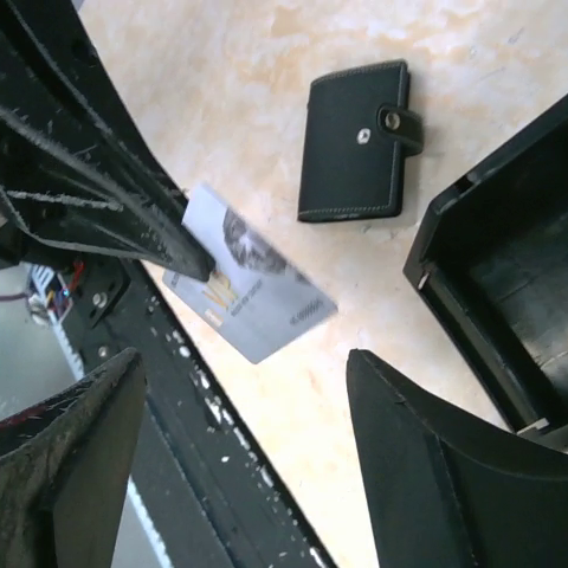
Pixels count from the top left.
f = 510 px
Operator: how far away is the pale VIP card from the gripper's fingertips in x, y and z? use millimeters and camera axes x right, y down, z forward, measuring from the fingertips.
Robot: 3, -16, 20
